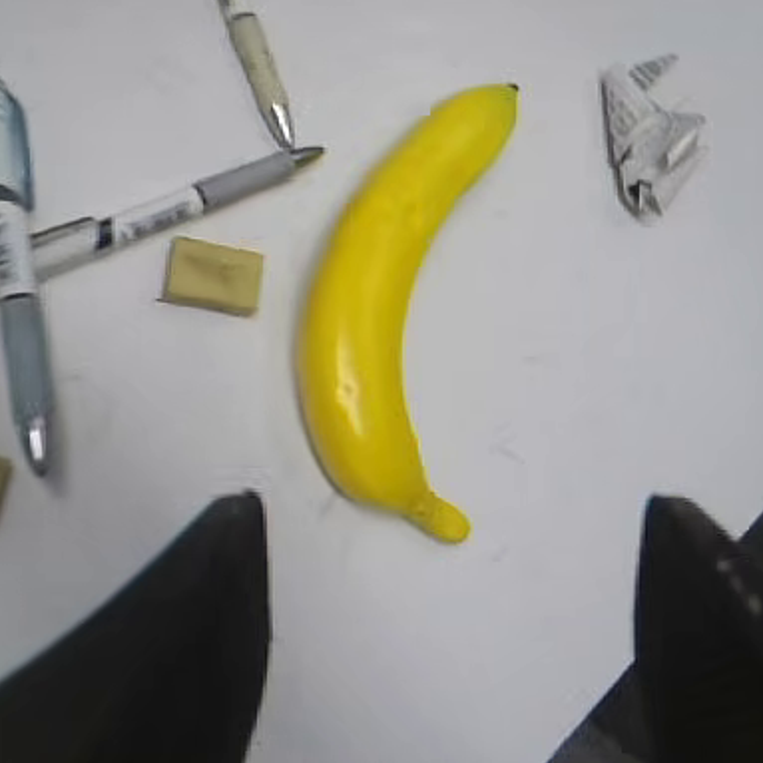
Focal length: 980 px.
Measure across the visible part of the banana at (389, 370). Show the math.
Real span ≈ 14.6 cm
Endpoints: (374, 505), (418, 123)
Span in the image = √((418 - 374)² + (505 - 123)²) = 385 px
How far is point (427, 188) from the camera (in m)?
0.362
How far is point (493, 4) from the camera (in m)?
0.445
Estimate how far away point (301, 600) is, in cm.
32.9
